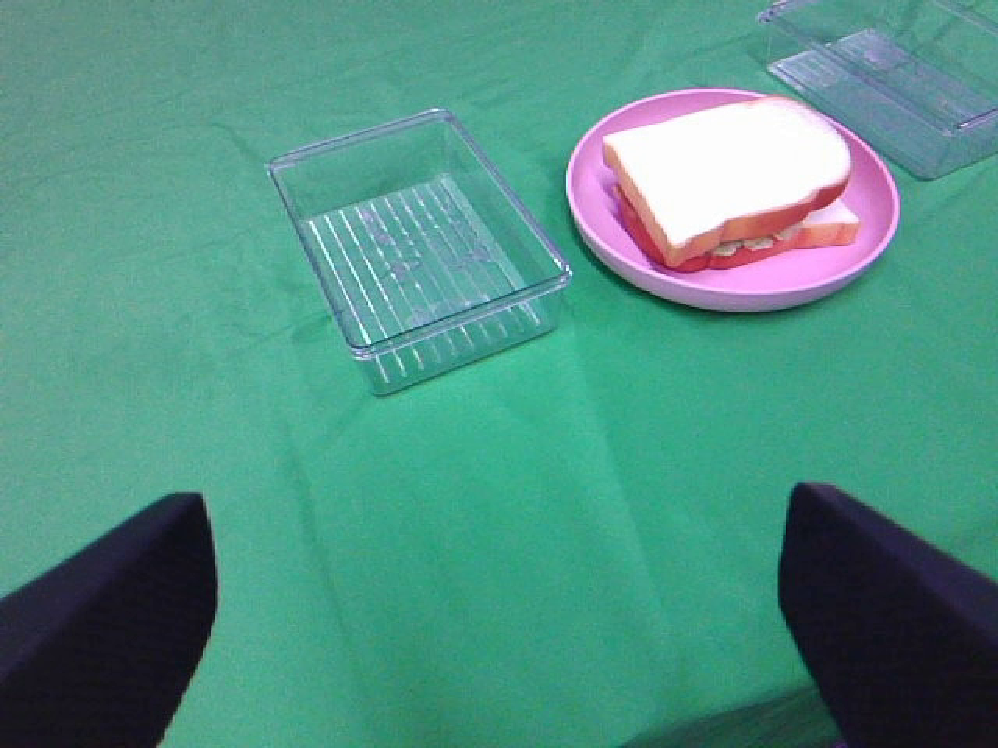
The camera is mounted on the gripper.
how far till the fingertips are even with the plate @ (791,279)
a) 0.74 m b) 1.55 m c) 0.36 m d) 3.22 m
c) 0.36 m

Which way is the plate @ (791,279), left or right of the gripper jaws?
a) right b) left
a) right

